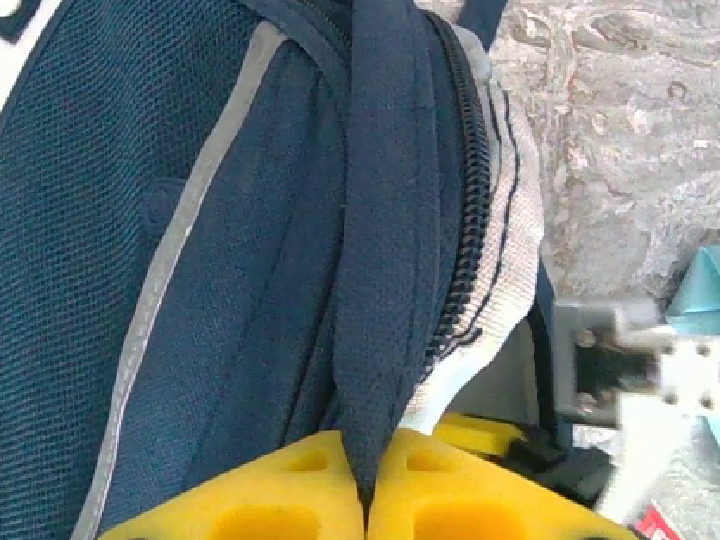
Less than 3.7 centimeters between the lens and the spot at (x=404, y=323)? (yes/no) No
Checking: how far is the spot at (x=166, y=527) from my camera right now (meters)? 0.068 meters
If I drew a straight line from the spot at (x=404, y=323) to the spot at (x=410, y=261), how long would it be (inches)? 0.3 inches
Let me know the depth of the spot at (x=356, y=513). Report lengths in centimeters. 7.0 centimeters
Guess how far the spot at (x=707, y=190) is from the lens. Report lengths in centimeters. 41.5 centimeters
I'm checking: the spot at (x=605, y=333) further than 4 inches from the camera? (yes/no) Yes
